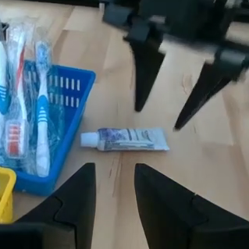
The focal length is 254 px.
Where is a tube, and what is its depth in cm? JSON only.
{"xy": [126, 138], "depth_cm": 28.0}
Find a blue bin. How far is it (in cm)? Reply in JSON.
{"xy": [69, 98], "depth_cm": 32.1}
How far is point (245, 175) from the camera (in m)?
0.273
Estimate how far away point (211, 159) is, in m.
0.287
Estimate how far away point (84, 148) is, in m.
0.291
